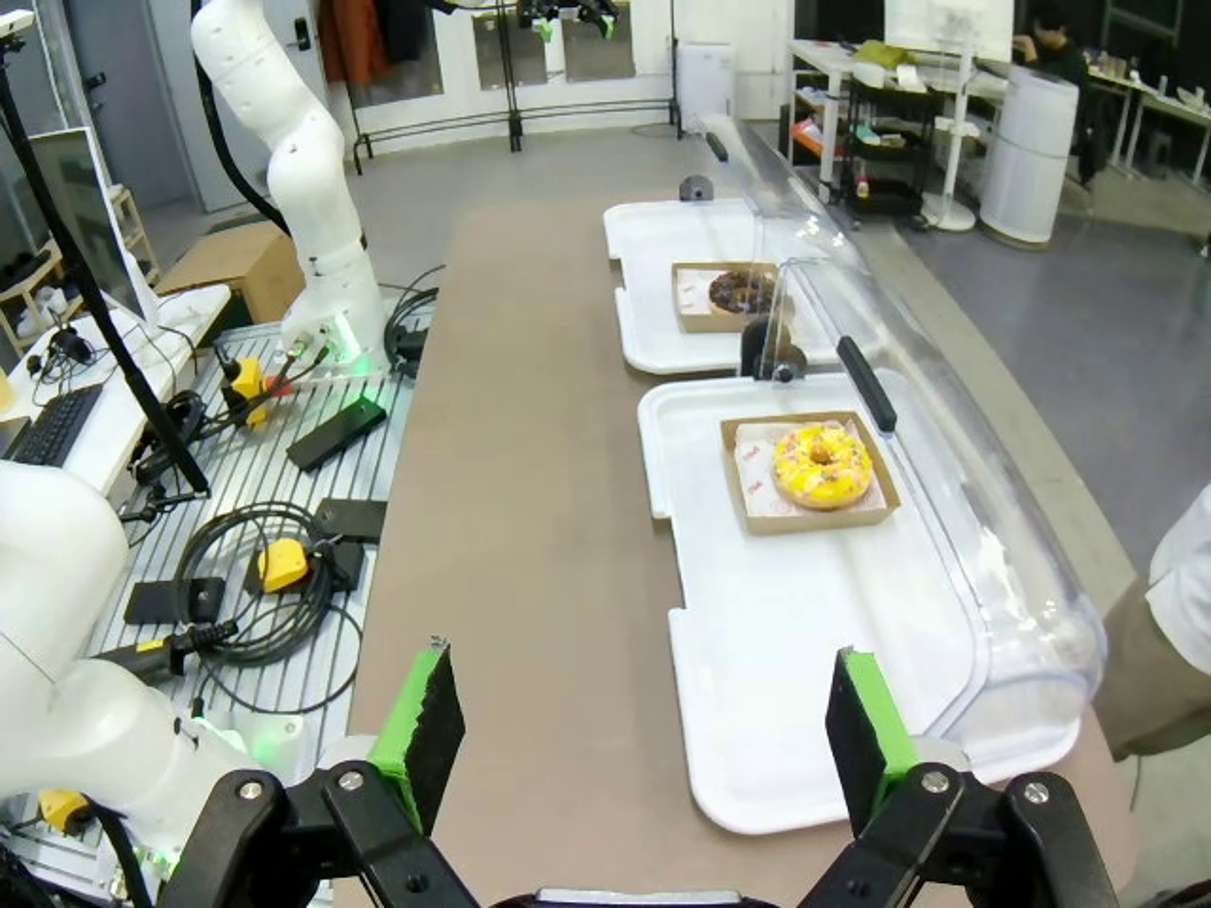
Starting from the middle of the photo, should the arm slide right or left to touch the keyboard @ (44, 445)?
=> left
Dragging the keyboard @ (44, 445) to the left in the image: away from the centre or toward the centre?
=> away from the centre
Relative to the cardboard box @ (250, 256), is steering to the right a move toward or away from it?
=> away from
